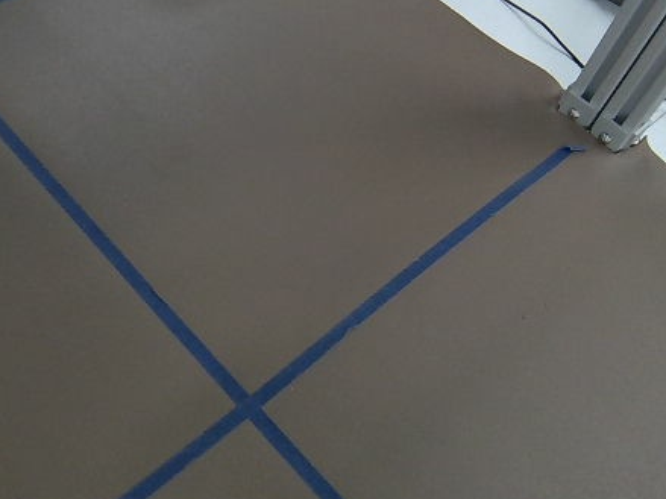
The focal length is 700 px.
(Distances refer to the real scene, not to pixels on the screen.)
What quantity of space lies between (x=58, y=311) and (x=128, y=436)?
92mm

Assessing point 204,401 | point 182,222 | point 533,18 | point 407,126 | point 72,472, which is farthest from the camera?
point 533,18

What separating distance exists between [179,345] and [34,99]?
0.231 meters

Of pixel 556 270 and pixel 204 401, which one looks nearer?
pixel 204 401

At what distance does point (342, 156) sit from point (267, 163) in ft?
0.190

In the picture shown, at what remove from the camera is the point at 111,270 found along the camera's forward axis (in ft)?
1.462

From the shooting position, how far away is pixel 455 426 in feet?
1.400

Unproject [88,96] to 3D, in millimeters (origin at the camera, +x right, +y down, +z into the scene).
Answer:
(-184, -116, 527)

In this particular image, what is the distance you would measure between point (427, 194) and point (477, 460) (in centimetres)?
20.2

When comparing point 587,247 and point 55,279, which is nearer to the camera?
point 55,279

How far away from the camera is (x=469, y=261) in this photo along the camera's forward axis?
0.501 meters

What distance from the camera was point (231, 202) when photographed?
0.494 m

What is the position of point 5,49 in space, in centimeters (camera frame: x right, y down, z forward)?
(-25.4, -15.5, 54.0)

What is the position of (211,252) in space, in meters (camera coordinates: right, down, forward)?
(-0.081, 0.002, 0.467)

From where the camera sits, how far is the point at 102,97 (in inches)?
20.82

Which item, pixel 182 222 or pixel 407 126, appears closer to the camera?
pixel 182 222

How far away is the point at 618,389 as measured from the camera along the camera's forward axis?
0.463 metres

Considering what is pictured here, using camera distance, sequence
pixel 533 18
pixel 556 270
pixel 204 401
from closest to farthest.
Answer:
pixel 204 401 → pixel 556 270 → pixel 533 18

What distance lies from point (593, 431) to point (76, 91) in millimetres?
435

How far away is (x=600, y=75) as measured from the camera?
22.10 inches

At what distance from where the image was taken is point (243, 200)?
1.630 feet

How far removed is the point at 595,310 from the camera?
49.6 centimetres

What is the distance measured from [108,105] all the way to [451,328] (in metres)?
0.301
